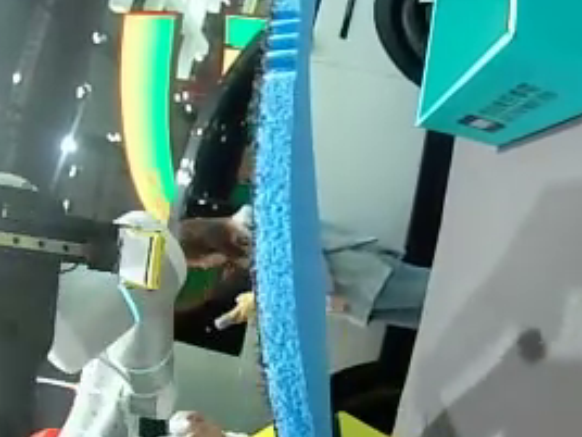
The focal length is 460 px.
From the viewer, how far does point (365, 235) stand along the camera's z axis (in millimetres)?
2592

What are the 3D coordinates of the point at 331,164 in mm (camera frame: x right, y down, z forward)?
(225, -309, 2593)

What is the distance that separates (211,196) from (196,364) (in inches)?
40.29

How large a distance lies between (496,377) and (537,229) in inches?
7.59

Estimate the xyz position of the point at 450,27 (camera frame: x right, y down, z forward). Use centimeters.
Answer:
(25.4, -31.6, 67.4)

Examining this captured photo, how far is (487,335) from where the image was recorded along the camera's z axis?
0.576 m

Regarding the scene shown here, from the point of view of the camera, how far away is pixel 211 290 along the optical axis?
2.712m

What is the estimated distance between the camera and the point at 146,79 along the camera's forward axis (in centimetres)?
620.9

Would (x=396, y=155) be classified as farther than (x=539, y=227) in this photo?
Yes

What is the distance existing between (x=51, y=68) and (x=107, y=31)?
3.830 feet

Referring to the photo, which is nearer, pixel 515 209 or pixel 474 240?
pixel 515 209

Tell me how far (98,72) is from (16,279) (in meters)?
7.066

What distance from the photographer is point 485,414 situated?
517 millimetres

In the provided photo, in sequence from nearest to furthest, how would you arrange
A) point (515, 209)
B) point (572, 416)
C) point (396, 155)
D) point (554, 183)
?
1. point (572, 416)
2. point (554, 183)
3. point (515, 209)
4. point (396, 155)

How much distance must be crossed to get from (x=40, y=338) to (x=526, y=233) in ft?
1.727

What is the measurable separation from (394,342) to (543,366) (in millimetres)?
2201

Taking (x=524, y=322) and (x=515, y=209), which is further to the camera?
(x=515, y=209)

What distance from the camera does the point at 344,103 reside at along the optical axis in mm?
2593

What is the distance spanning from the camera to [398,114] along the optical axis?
2.601m

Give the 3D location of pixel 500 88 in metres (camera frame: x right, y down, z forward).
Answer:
(0.212, -0.137, 0.425)

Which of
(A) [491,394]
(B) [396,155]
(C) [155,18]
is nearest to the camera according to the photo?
(A) [491,394]

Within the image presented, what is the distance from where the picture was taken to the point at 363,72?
102.16 inches

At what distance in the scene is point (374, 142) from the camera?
2.595 m
